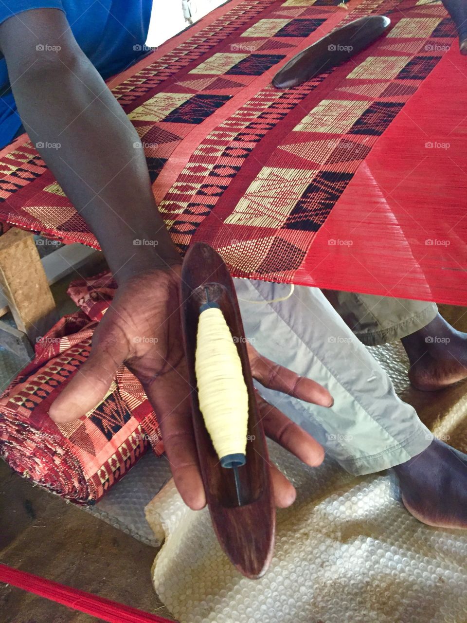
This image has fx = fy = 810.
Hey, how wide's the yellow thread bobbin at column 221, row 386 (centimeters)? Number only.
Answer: 3.7
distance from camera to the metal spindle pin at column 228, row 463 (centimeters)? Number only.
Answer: 61.1
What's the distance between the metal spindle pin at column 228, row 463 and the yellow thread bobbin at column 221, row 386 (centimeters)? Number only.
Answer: 6.3
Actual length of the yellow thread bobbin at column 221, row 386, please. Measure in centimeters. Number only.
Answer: 13.2
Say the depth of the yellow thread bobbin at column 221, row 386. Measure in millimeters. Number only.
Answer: 641
